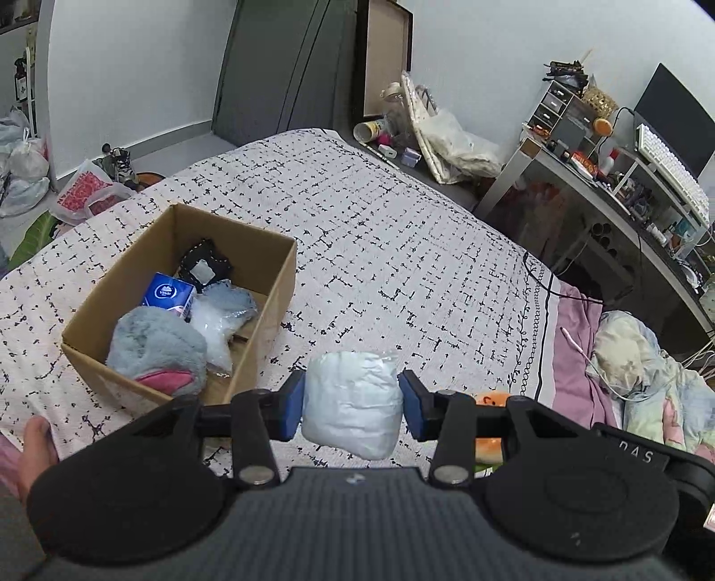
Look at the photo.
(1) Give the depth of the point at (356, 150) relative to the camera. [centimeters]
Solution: 71.9 centimeters
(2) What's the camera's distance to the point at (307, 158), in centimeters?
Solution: 64.1 centimeters
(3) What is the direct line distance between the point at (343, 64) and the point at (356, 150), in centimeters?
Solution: 29.6 centimeters
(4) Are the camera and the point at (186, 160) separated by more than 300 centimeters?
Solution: Nope
